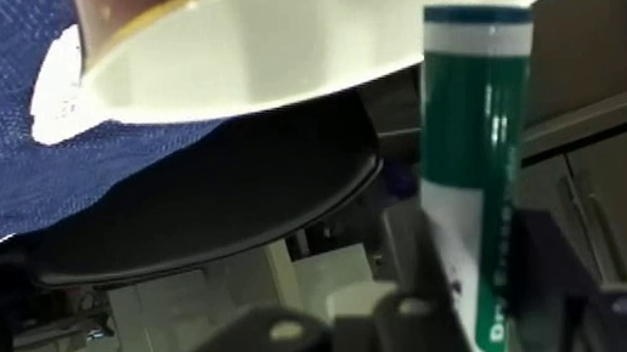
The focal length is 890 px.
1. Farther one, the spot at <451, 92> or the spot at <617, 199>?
spot at <617, 199>
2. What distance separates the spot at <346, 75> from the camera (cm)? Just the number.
21.8
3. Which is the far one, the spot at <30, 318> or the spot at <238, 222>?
spot at <30, 318>
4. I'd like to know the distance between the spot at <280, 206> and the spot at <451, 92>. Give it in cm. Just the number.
86.8
